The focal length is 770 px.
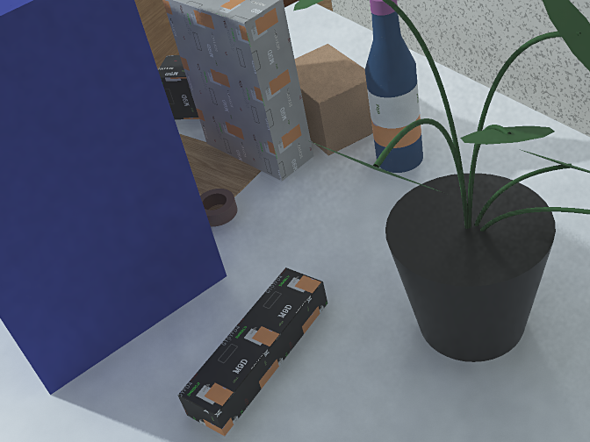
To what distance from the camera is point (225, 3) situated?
905 millimetres

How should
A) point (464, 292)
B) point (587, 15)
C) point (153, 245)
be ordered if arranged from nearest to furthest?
point (464, 292), point (153, 245), point (587, 15)

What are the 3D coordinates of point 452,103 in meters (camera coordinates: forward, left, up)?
(1.079, -0.218, 0.164)

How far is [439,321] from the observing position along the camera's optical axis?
719 millimetres

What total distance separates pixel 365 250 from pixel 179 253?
0.216 metres

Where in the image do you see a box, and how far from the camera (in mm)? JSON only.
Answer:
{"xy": [334, 98], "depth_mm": 991}

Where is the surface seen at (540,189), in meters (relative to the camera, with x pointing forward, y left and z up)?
(0.922, -0.288, 0.037)

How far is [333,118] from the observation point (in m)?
1.008

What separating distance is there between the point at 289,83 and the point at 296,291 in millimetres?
278

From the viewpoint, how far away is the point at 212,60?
0.958 m

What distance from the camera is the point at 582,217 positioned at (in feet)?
2.876

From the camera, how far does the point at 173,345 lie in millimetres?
840

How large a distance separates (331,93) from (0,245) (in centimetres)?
47.3

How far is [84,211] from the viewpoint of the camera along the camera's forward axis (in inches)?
29.04

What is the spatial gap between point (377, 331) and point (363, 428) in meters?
0.116

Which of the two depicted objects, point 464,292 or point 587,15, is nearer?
point 464,292

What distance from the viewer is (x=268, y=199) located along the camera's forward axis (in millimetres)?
995
